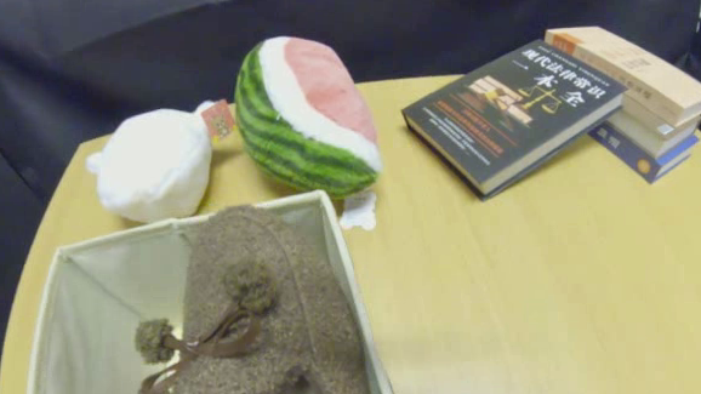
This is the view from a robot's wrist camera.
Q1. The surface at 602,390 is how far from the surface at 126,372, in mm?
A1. Roughly 395 millimeters.

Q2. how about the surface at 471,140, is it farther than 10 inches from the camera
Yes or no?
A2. Yes

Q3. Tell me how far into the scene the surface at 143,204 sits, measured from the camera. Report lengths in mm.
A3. I'd say 372 millimeters.

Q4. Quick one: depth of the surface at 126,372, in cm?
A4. 24.2 centimeters from the camera.

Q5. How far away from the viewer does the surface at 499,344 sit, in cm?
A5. 28.9 centimeters or so.

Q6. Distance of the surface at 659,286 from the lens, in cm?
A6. Estimated at 30.7 centimeters.

